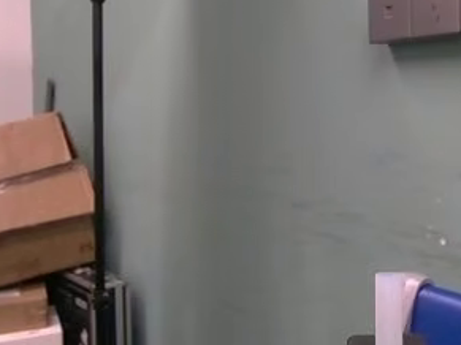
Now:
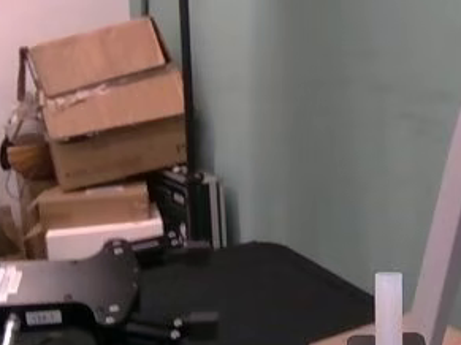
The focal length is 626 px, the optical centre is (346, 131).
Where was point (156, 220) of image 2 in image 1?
[54, 328]
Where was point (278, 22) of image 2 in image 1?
[192, 130]
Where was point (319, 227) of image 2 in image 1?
[231, 338]
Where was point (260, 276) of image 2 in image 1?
out of view
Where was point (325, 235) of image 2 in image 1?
out of view
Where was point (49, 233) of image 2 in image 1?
out of view
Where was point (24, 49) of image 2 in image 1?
out of view
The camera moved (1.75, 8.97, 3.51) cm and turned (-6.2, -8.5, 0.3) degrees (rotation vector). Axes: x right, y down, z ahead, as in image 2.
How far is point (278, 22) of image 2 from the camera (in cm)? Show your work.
In image 1: (192, 130)
Lens distortion: small
Without the rotation = (192, 130) rotated by (6.2, 8.5, -0.3) degrees = (287, 63)
Disparity in y = 63 − 22 = 41 px
Pixels from centre = 63 − 131 = -68 px
Depth = (focal length × move down − pixels from centre × move ahead) / disparity = (626 × 8.97 − (-68) × 3.51) / 41 = (5615.22 − (-238.68)) / 41 = 5853.9 / 41 = 142.8 cm
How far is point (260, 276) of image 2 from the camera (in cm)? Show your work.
In image 1: out of view, so can't triangulate
Depth by eye ≈ 76.9 cm
